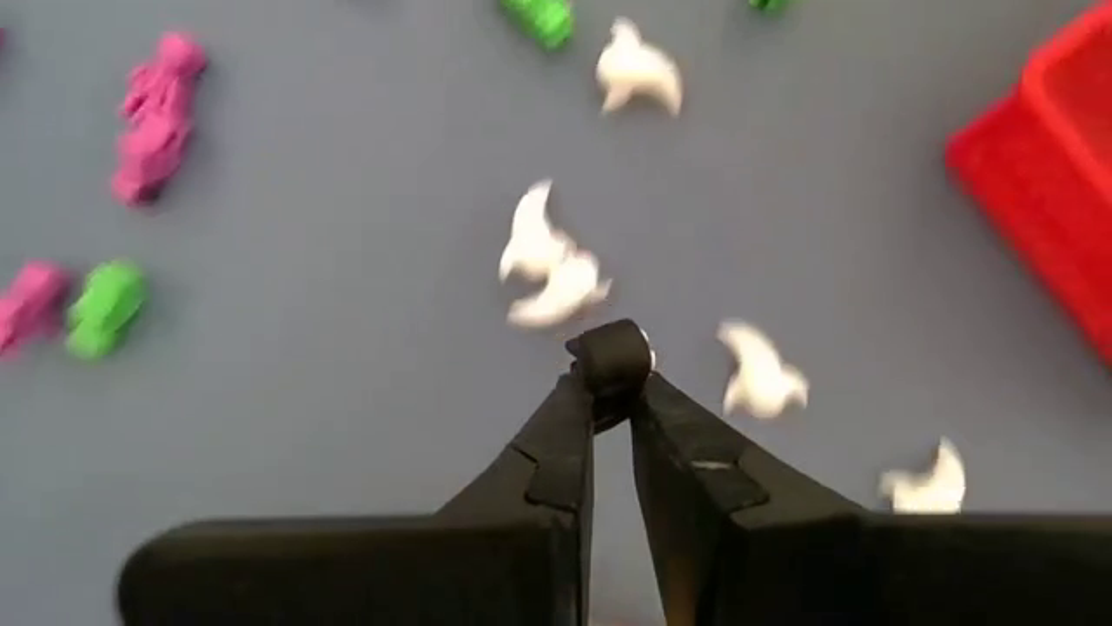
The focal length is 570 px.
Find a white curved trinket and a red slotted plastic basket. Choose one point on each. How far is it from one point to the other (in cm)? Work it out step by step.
White curved trinket: pixel (635, 70), depth ≈ 19.0 cm
Red slotted plastic basket: pixel (1029, 159), depth ≈ 15.6 cm
Difference in the image plane ≈ 11.2 cm
Depth difference = 19.0 - 15.6 = 3.4 cm
Total distance = √(difference in the image plane² + depth difference²) = √(11.2² + 3.4²) = 11.7 cm
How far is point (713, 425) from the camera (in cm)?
8.2
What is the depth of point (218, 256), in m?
0.21
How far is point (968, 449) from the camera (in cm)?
19.6
